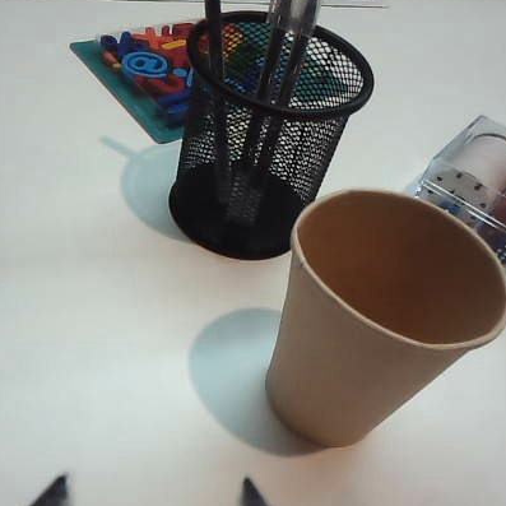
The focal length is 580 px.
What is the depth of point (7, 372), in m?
0.250
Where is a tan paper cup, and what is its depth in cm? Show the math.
Position in the image: (395, 289)
Opposite edges: (268, 372), (463, 225)
Apparent size = sqrt((463 - 268)^2 + (372 - 225)^2) = 244 px
Physical size: about 9.9 cm
Distance from the camera = focal length * physical size / apparent size = 580 * 9.9 / 244 = 23.5 cm
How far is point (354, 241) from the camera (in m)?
0.236
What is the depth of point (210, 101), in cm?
26.3
